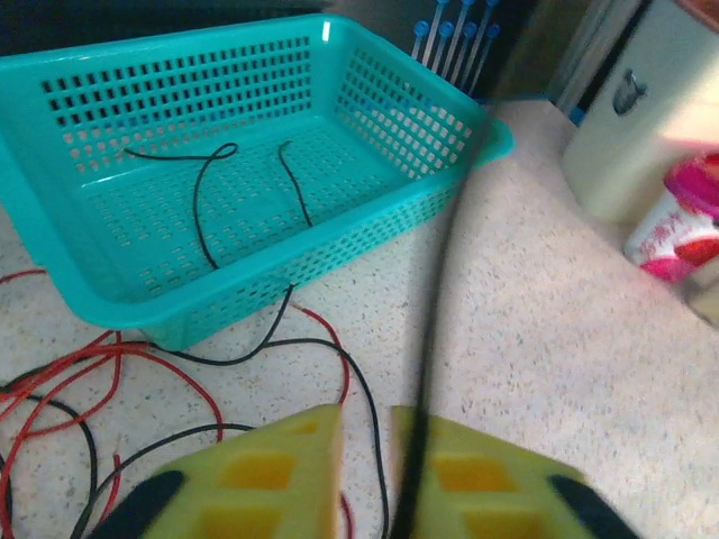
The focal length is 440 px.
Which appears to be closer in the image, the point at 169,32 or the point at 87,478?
the point at 87,478

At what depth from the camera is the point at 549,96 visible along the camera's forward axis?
27.25 inches

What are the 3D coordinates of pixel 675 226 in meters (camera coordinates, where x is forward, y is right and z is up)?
(0.404, 0.295, 0.040)

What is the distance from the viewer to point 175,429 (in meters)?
0.28

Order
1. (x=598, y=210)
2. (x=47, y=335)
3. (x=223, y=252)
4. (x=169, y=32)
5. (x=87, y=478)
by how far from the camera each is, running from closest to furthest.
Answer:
(x=87, y=478), (x=47, y=335), (x=223, y=252), (x=169, y=32), (x=598, y=210)

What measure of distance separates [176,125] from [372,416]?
0.32 m

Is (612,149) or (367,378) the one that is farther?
(612,149)

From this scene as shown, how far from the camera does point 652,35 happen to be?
1.360 feet

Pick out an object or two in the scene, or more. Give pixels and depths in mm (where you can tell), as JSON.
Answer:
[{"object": "black cable", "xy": [433, 326]}, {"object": "teal basket", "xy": [169, 47], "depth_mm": 371}]

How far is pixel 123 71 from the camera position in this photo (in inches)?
14.10

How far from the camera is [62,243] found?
22.4cm

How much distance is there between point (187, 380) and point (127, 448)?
0.05 m

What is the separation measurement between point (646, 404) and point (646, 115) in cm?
27.0

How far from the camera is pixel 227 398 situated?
29.4 centimetres

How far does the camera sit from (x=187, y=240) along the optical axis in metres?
0.37

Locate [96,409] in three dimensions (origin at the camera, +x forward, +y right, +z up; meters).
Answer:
(0.271, -0.165, -0.088)

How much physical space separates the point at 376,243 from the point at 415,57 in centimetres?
31.3

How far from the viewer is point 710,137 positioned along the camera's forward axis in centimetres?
40.7
